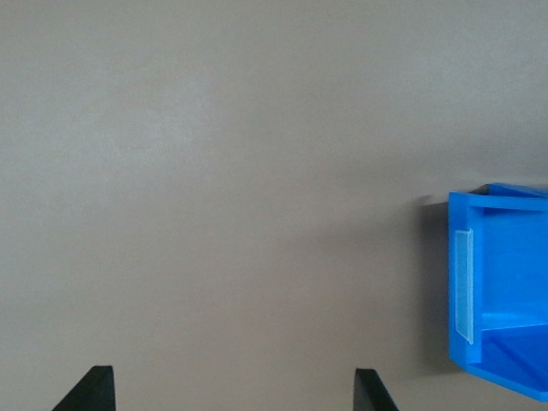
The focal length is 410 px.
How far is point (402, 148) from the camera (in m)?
0.558
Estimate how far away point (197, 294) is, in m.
0.612
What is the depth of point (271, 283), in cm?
60.5
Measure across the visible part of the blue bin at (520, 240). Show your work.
Actual size ~ 25.4 cm
Opposite edges: (519, 186), (519, 392)
Apparent size = 392 - 186 = 206 px
